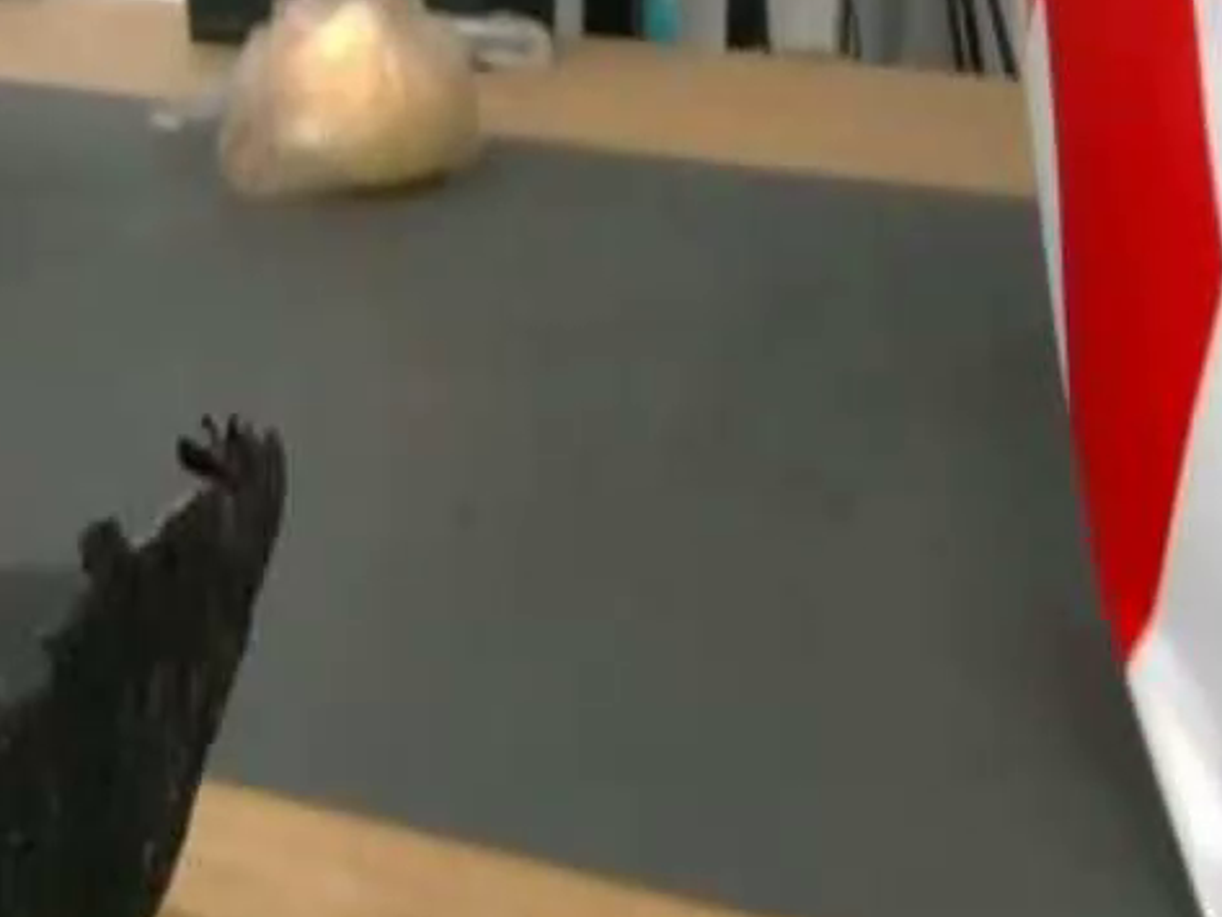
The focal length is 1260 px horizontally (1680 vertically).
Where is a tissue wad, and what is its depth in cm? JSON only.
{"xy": [350, 96], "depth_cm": 51.8}
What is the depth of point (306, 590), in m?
0.318
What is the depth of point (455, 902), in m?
0.248
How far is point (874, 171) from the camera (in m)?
0.610
